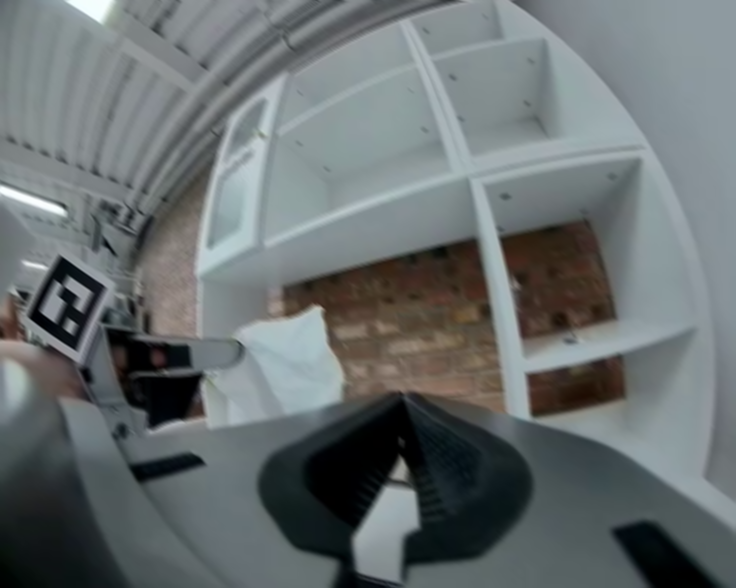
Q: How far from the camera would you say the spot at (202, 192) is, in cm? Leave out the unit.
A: 143.0
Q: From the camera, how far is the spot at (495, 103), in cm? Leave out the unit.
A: 38.7
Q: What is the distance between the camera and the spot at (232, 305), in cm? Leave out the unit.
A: 63.4
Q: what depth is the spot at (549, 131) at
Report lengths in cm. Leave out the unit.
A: 36.4
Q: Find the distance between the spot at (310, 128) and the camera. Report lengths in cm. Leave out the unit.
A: 48.0
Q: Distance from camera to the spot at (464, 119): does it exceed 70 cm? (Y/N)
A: N
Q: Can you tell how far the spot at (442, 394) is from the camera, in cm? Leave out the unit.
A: 52.0
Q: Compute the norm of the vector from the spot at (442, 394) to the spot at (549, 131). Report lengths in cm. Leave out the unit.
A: 72.2
